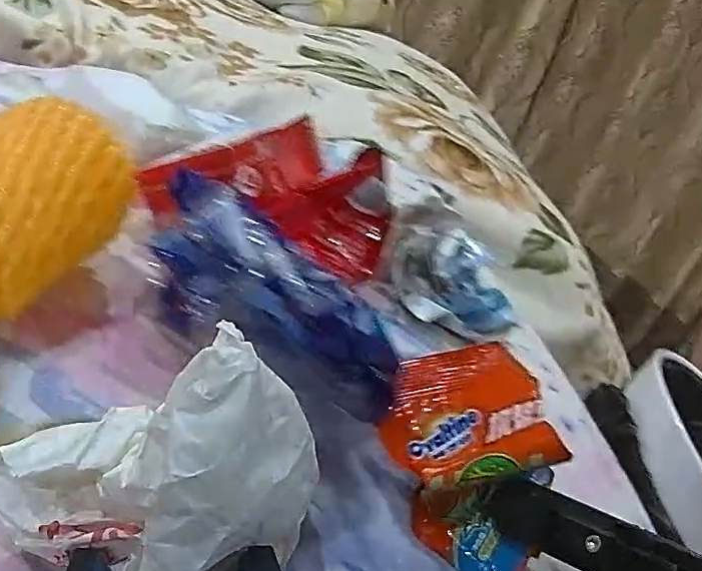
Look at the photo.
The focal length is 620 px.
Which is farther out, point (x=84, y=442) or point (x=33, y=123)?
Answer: point (x=33, y=123)
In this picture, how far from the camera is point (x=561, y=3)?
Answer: Estimated at 142.2 cm.
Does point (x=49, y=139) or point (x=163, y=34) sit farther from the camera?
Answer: The farther one is point (x=163, y=34).
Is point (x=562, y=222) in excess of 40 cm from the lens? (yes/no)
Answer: Yes.
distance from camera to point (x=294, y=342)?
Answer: The camera is 16.6 cm from point (x=294, y=342).
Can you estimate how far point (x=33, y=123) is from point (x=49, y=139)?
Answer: I'd say 0.9 cm.
